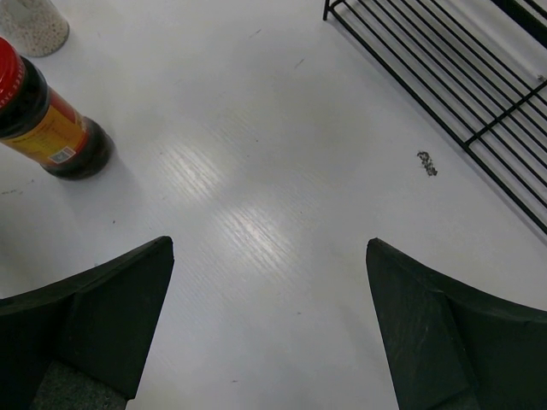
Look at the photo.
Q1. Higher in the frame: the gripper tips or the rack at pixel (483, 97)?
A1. The rack at pixel (483, 97).

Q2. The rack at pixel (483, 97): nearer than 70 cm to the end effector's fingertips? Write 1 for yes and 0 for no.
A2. 1

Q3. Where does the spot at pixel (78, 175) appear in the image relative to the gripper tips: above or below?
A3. Above.

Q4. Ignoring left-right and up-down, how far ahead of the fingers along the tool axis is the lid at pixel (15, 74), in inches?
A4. Roughly 4.9 in.

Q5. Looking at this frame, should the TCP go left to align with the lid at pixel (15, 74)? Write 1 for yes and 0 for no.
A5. 1

